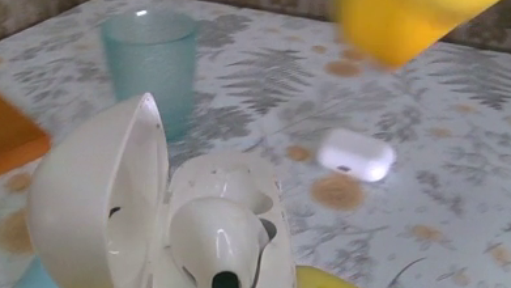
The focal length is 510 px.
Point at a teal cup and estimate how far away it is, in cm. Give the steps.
Pixel: (149, 45)
Edge pixels: (110, 72), (193, 75)
Size in pixels = √((193 - 110)² + (75 - 72)²) = 83 px
Actual size ≈ 6.5 cm
Distance from the camera = focal length × actual size / size in pixels = 510 × 6.5 / 83 = 39.9 cm
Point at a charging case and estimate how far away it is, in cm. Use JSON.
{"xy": [103, 206], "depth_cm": 6.2}
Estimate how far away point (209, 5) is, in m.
0.742
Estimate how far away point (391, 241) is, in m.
0.338
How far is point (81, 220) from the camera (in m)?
0.062
